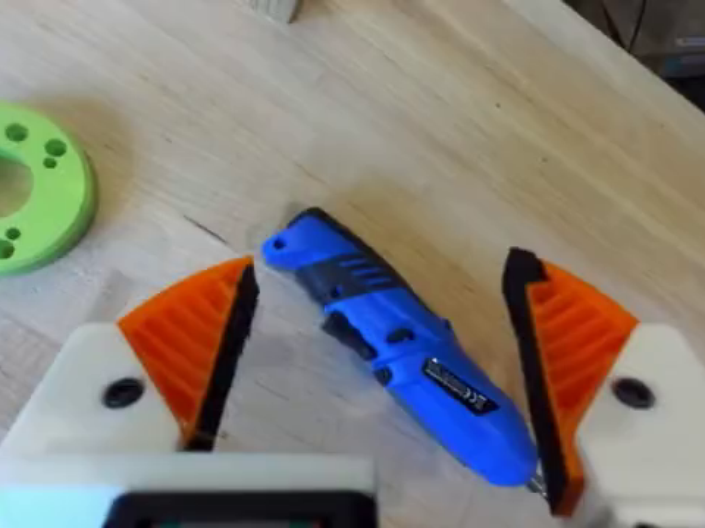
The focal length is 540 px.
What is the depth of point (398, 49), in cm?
40.0
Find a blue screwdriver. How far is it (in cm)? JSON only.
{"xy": [397, 360], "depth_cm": 30.2}
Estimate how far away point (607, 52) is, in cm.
46.8
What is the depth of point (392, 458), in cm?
32.4
